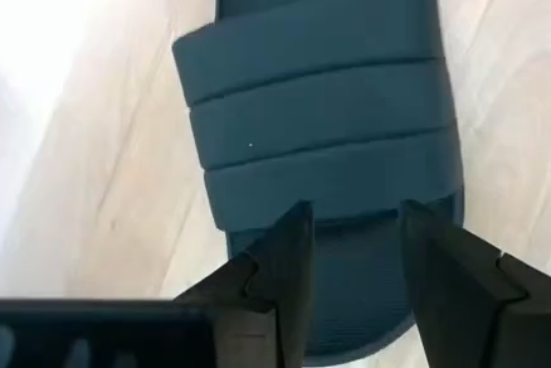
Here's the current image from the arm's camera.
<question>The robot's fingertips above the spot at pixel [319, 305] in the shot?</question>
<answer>Yes.</answer>
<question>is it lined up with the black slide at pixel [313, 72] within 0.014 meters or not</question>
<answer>No.</answer>
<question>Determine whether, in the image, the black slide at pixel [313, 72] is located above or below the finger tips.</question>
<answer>Above.</answer>
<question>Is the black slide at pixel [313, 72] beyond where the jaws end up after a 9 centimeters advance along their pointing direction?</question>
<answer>No.</answer>
